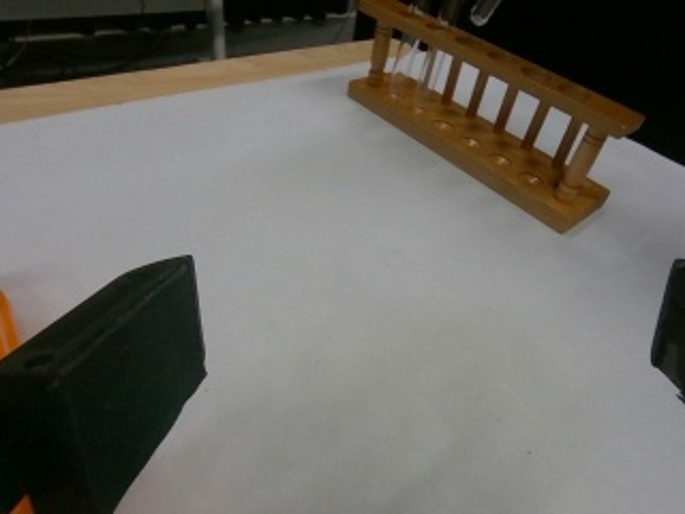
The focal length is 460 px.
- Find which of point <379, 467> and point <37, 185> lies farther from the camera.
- point <37, 185>
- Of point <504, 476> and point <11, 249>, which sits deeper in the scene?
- point <11, 249>
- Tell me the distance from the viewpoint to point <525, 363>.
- 23.6 centimeters
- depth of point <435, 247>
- 29.5 centimeters
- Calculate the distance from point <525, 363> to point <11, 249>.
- 27.5 centimeters
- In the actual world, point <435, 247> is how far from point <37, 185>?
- 24.7 centimeters
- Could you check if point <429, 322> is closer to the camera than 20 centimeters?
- no
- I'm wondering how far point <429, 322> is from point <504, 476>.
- 8.5 centimeters
